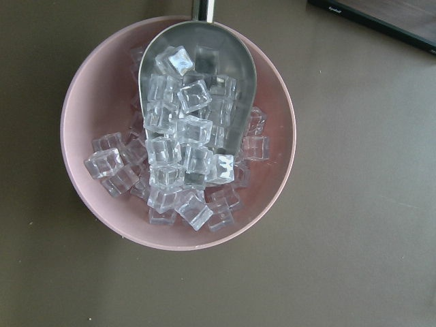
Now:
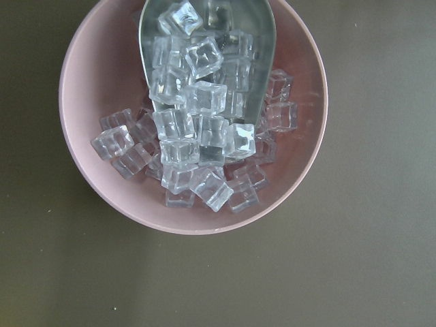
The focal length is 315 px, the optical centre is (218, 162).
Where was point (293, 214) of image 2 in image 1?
[261, 233]
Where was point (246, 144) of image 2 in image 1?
[227, 172]
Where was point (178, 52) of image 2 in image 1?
[171, 88]
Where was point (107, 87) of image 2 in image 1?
[101, 112]
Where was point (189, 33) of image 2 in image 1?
[182, 74]
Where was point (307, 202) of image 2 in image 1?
[274, 223]
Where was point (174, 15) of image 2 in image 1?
[170, 58]
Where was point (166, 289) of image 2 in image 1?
[141, 301]
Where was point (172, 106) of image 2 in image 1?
[162, 135]
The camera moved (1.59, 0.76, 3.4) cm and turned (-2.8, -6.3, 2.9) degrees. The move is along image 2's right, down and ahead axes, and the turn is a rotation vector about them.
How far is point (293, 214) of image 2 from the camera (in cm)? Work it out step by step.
Match in image 1: (261, 233)
Lens distortion: small
Without the rotation = (261, 233) rotated by (2.8, 6.3, -2.9) degrees = (300, 215)
Shift in x = 300 − 293 = 7 px, too small to triangulate
Estimated depth ≈ 34.0 cm
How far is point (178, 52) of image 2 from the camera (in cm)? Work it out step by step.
Match in image 1: (171, 88)
Lens distortion: small
Without the rotation = (171, 88) rotated by (2.8, 6.3, -2.9) degrees = (202, 74)
Shift in x = 202 − 178 = 24 px
Pixels from centre = 202 − 218 = -16 px
Depth = (focal length × move right − pixels from centre × move ahead) ÷ shift = (315 × 1.59 − (-16) × 3.4) ÷ 24 = (500.85 − (-54.4)) ÷ 24 = 555.25 ÷ 24 = 23.1 cm
